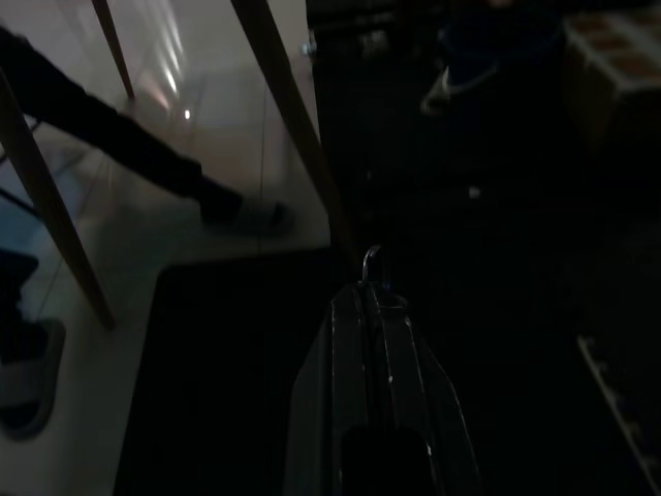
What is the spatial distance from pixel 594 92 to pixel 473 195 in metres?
0.339

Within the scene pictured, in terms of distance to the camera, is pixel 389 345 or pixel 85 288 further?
pixel 85 288

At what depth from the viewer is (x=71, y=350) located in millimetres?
959

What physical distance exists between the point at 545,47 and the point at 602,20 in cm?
19.0

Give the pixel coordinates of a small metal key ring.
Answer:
(370, 265)

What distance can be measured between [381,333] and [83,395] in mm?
1039

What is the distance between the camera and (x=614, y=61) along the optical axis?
883mm

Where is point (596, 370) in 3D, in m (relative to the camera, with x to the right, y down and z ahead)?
(0.491, 0.228, 0.762)

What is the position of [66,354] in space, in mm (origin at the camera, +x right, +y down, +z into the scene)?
(-622, 249, 952)

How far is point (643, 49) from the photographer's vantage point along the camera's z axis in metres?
0.894

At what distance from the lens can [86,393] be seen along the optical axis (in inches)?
35.48

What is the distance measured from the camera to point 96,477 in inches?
30.82

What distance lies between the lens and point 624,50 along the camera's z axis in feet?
2.956

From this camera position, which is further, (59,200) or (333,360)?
(59,200)

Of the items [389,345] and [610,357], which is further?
[610,357]

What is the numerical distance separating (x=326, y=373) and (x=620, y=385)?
873 millimetres

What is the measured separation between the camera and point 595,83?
35.44 inches

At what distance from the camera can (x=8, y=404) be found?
2.755 ft
